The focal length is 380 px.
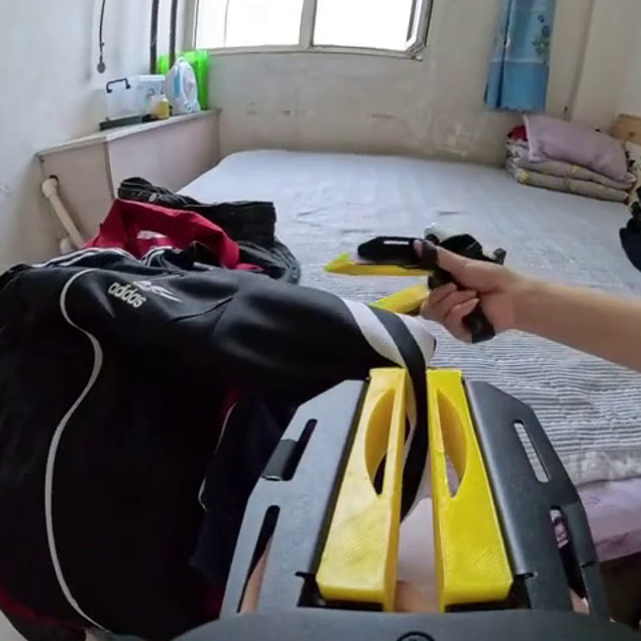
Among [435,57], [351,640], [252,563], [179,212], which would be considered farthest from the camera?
[435,57]

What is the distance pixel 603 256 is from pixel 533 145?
3.736 feet

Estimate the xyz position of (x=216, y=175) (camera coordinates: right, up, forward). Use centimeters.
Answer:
(-52.9, 69.8, 178.0)

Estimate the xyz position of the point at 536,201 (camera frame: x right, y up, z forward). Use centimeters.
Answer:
(97.7, 58.7, 151.9)

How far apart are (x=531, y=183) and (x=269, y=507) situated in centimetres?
224.9

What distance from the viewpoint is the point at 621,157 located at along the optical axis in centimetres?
167.0

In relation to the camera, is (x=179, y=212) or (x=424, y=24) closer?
(x=179, y=212)

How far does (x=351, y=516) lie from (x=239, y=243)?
0.742 metres

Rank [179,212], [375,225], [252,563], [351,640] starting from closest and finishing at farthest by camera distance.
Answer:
[351,640]
[252,563]
[179,212]
[375,225]

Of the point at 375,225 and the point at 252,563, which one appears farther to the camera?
the point at 375,225

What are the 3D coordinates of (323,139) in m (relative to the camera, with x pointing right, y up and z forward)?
(-0.032, 1.187, 2.365)

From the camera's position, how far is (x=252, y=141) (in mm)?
2431

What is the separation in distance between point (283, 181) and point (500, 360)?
133.4cm

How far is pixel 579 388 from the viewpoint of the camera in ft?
1.643

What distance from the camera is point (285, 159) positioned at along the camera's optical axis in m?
2.087

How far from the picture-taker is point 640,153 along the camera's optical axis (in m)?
1.601

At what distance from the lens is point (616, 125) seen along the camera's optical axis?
1.826 m

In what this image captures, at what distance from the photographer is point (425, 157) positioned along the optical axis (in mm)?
2301

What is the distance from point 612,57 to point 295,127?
2.203 meters

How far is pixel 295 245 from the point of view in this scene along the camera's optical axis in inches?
39.60

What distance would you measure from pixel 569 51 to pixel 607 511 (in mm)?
2745

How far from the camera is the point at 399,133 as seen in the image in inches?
89.48

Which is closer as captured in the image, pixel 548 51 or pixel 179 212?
pixel 179 212
